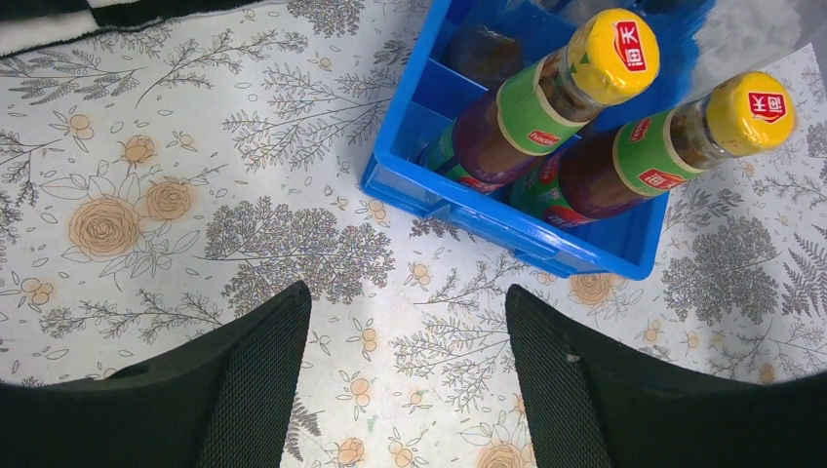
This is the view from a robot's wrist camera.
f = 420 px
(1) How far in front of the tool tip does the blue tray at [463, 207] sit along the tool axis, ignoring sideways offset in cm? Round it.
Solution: 9 cm
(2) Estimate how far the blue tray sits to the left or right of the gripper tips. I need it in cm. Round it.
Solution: 3 cm to the right
